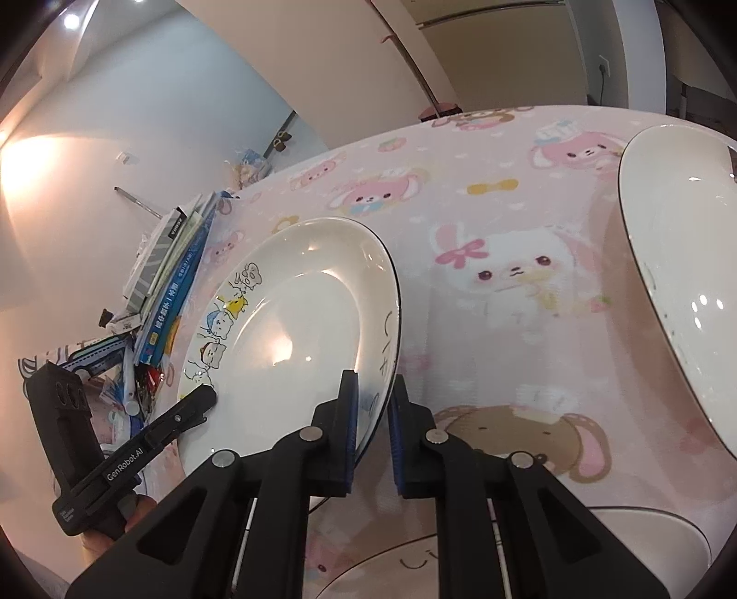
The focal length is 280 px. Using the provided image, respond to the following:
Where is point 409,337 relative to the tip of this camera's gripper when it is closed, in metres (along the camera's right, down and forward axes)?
(0.023, -0.020, 0.026)

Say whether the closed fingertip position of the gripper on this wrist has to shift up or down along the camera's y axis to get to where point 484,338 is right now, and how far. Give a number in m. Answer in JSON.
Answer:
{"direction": "up", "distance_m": 0.021}

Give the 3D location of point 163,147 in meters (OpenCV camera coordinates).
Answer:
(-1.759, -1.383, 1.678)

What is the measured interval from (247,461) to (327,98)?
5.691 ft

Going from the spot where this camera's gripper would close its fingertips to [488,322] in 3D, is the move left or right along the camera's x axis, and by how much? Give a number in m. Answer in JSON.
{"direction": "right", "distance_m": 0.061}

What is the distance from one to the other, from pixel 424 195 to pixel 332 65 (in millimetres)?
1467

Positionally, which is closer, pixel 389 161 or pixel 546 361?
pixel 546 361

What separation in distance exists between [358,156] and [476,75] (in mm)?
854

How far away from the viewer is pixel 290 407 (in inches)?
6.42

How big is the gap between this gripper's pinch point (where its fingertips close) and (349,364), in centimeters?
2.8

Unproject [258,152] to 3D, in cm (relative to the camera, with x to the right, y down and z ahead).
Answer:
(-117.6, -168.0, 258.2)

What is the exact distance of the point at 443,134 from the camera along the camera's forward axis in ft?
0.705

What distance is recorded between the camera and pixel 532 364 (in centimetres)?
11.5

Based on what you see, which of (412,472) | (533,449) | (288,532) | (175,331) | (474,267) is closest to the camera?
(288,532)

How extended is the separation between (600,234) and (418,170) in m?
0.149

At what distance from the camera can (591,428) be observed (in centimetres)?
8.7

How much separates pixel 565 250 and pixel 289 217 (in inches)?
10.08

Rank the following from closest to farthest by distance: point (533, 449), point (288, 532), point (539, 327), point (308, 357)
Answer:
point (288, 532) → point (533, 449) → point (539, 327) → point (308, 357)

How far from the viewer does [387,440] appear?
0.445 feet

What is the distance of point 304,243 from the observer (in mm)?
200

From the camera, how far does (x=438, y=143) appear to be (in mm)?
213

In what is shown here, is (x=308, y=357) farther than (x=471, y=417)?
Yes

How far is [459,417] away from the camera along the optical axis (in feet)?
0.402

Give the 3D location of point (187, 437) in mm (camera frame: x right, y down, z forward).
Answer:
(-140, 101, 170)

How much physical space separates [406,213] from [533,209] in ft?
0.298

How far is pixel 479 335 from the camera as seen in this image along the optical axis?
135 millimetres

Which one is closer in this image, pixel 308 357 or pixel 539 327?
pixel 539 327
